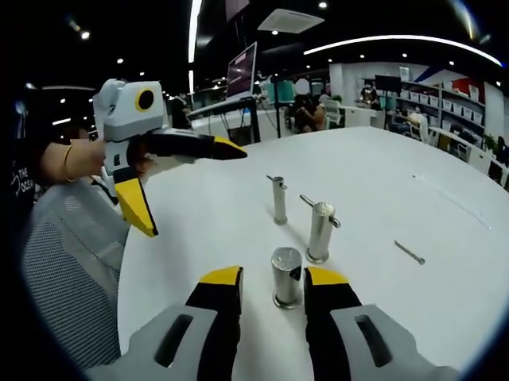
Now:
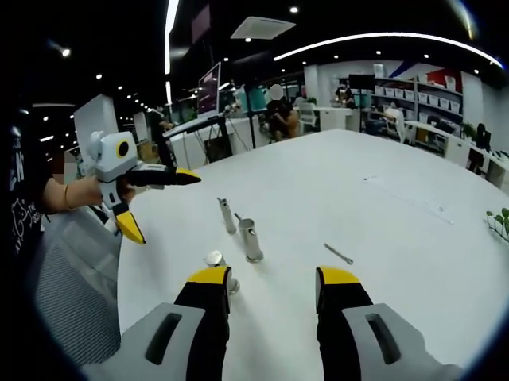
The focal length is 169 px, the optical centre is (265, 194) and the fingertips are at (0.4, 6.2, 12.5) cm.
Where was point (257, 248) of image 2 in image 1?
[325, 245]
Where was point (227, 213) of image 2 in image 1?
[280, 196]
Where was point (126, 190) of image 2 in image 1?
[141, 160]
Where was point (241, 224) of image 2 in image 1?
[316, 209]
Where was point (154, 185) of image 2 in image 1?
[181, 156]
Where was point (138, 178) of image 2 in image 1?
[161, 144]
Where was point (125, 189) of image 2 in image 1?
[141, 157]
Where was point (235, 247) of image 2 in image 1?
[288, 242]
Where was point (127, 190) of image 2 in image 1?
[144, 160]
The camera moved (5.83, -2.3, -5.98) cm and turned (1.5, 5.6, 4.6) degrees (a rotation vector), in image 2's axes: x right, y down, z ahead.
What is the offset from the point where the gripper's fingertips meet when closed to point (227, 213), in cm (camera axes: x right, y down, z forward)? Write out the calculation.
In image 1: (280, 196)
Lens distortion: small
Corrected for the turn = (280, 196) rotated by (-1.5, -5.6, -4.6) degrees = (264, 200)
Parallax in x = 264 - 227 = 37 px
Pixels from centre = 264 - 265 = -1 px
Depth = (focal length * move right - pixels from centre * move ahead) / parallax = (169 * 5.83 - (-1) * (-5.98)) / 37 = (985.27 - 5.98) / 37 = 979.29 / 37 = 26.5 cm
Right of the camera = (x - centre x) * depth / focal length = (227 - 265) * 26.5 / 169 = -6.0 cm
Down from the camera = (y - centre y) * depth / focal length = (213 - 194) * 26.5 / 169 = 3.0 cm
Offset = (right, down, depth) - fingertips = (-6.0, 3.0, 26.5) - (0.4, 6.2, 12.5) = (-6.4, -3.2, 14.0) cm
Between the fingers? no
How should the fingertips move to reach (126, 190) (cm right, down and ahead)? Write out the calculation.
In image 1: (141, 160)
Lens distortion: too large to triangulate
Estimated depth: about 21.6 cm
Right of the camera: about -23.7 cm
Down from the camera: about -0.5 cm
Offset = (right, down, depth) - fingertips = (-23.7, -0.5, 21.6) - (0.4, 6.2, 12.5) = (-24.1, -6.7, 9.1) cm
Between the fingers? no
